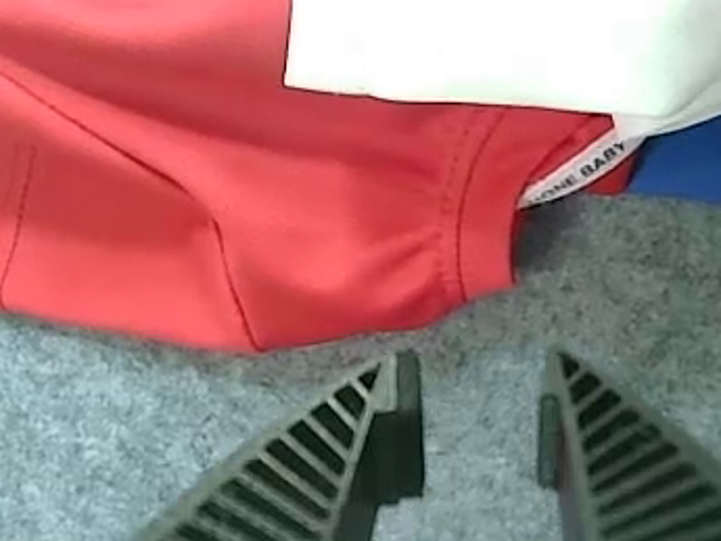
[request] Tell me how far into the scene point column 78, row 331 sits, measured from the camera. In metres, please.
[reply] approx. 0.283 m
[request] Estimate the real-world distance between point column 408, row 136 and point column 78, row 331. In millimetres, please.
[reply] approx. 122 mm
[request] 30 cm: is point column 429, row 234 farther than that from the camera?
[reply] no
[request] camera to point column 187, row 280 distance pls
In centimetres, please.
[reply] approx. 25.8 cm
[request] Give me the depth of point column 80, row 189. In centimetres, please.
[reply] approx. 26.9 cm
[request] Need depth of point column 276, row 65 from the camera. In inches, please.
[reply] approx. 8.0 in
